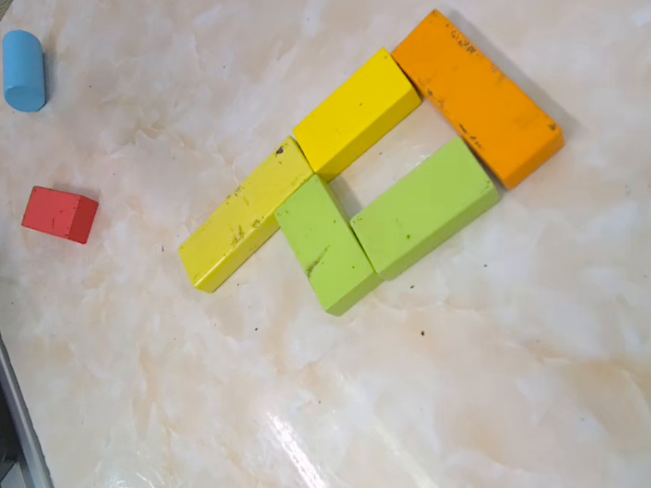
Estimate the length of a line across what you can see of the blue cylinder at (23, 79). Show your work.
Physical size ≈ 6.5 cm
Edges: (23, 31), (24, 111)
Size in the image = sqrt((24 - 23)^2 + (111 - 31)^2) = 80 px
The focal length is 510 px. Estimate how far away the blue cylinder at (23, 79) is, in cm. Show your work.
Depth = focal length * physical size / size in the image = 510 * 6.5 / 80 = 41.4 cm
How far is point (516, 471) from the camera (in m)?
0.20
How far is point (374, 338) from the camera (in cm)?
23.6
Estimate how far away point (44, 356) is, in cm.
35.1
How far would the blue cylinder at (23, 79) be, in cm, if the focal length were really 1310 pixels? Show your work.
Depth = focal length * physical size / size in the image = 1310 * 6.5 / 80 = 106.4 cm
